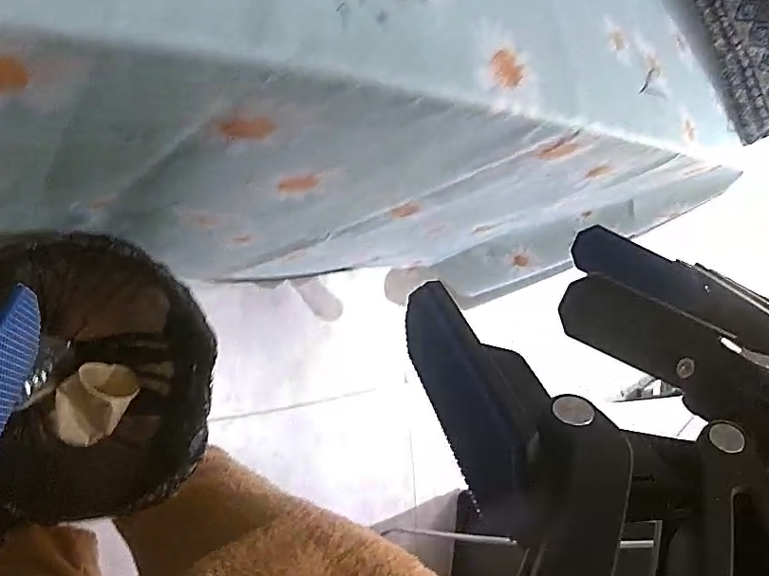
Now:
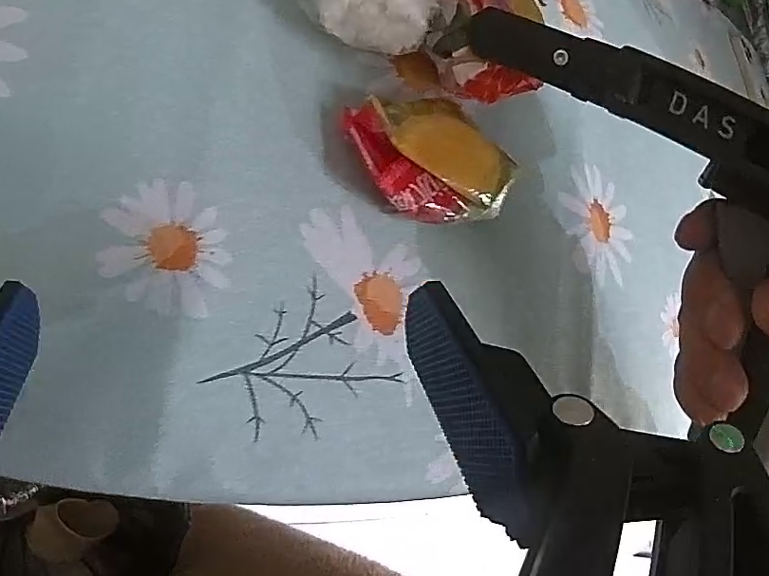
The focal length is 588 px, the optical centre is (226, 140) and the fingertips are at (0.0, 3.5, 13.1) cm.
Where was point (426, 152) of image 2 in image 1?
out of view
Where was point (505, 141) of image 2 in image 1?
out of view
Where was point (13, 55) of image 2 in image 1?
out of view
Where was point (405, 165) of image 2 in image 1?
out of view
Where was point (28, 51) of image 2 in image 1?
out of view
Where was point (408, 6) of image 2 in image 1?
out of view
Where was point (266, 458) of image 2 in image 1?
[357, 41]
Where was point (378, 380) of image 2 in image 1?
[414, 0]
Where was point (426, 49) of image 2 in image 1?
out of view
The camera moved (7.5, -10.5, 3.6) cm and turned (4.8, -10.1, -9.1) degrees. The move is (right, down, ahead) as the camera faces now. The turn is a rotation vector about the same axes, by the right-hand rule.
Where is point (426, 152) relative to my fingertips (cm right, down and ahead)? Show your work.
In image 1: out of view, so can't triangulate
Depth ≈ 19.4 cm
Right of the camera ≈ 6.9 cm
Down from the camera ≈ 0.4 cm
Offset = (right, down, depth) - fingertips = (6.9, 0.4, 19.4) - (0.0, 3.5, 13.1) = (6.9, -3.1, 6.3) cm
If I closed now, would that point be between the fingertips? no
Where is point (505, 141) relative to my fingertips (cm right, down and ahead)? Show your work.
In image 1: out of view, so can't triangulate
Depth ≈ 24.2 cm
Right of the camera ≈ 12.5 cm
Down from the camera ≈ 0.1 cm
Offset = (right, down, depth) - fingertips = (12.5, 0.1, 24.2) - (0.0, 3.5, 13.1) = (12.5, -3.4, 11.1) cm
If I closed now, would that point be between the fingertips? no
